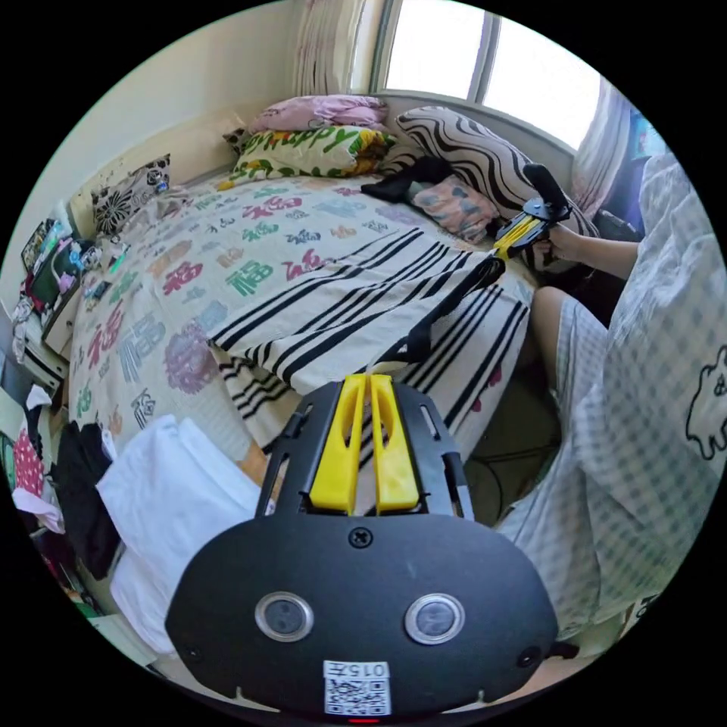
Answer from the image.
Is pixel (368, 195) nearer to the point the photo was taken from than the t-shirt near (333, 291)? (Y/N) N
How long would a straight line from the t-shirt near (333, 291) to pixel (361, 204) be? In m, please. approx. 0.496 meters
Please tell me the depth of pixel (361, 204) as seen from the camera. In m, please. approx. 0.615 meters
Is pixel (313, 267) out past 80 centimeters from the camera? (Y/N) N
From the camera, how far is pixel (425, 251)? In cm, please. approx. 49.2 centimeters
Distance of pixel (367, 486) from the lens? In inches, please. approx. 9.8 inches
